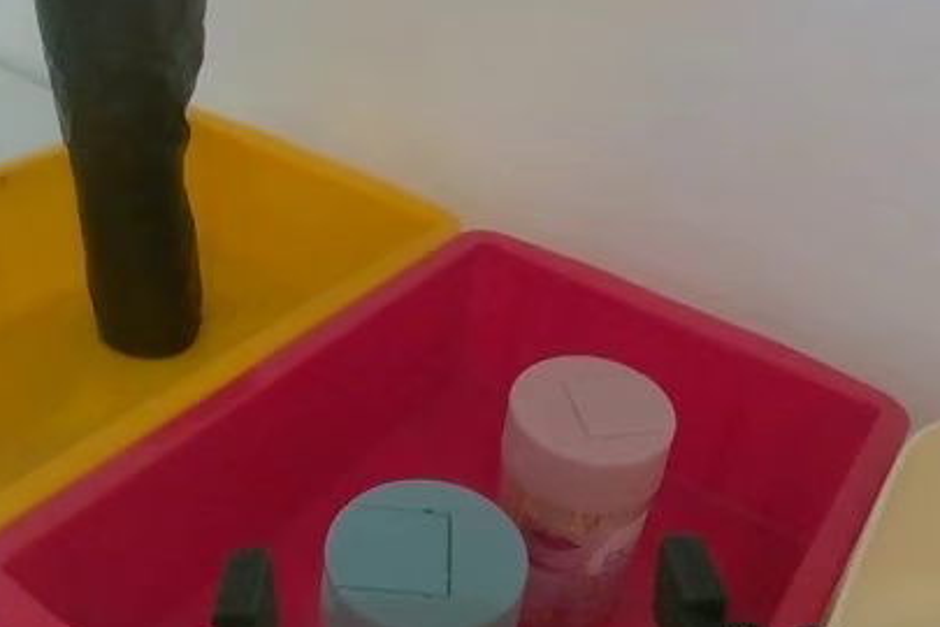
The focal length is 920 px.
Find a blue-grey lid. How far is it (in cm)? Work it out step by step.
Position in the image: (425, 558)
Edges: (325, 575), (520, 592)
Apparent size = √((520 - 325)² + (592 - 575)²) = 196 px
Physical size ≈ 4.6 cm
Distance from the camera = focal length × physical size / apparent size = 920 × 4.6 / 196 = 21.6 cm
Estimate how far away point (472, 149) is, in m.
0.45
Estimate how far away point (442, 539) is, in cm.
22.6
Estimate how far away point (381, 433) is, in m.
0.37
